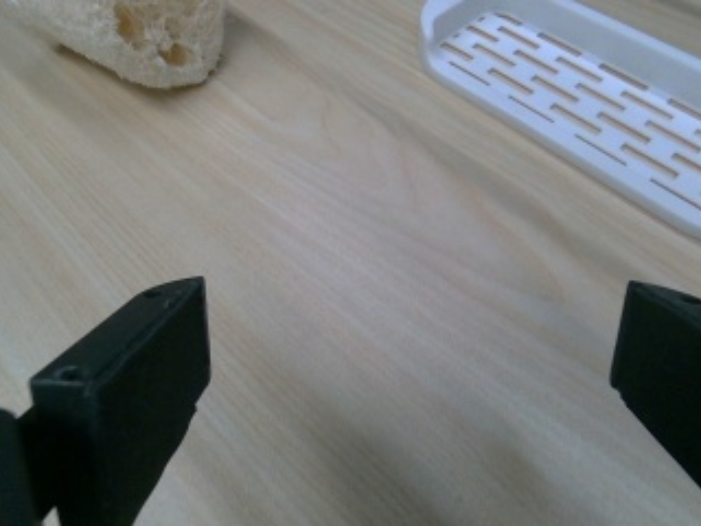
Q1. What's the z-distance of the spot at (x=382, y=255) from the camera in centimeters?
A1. roughly 16 centimeters

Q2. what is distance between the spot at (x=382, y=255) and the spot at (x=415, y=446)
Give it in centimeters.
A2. roughly 6 centimeters

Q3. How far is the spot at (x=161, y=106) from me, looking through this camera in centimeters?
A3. roughly 20 centimeters

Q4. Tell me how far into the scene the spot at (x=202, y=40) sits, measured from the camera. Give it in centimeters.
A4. roughly 20 centimeters

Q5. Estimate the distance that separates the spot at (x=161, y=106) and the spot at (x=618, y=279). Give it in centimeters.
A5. roughly 19 centimeters

